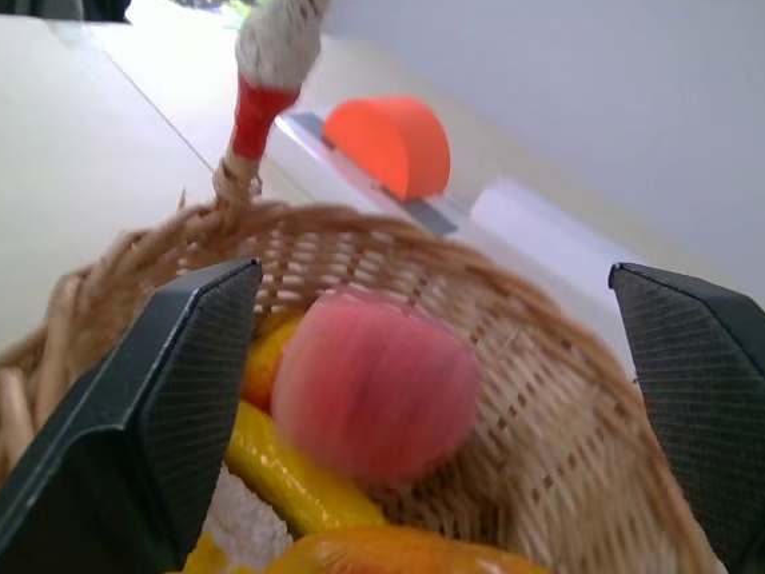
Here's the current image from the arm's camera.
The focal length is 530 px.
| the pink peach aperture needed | 71 mm |
